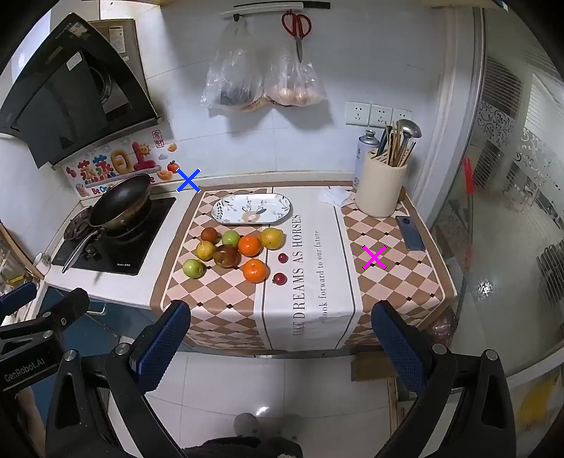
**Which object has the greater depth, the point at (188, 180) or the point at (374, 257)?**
The point at (188, 180)

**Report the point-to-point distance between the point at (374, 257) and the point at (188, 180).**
0.807 m

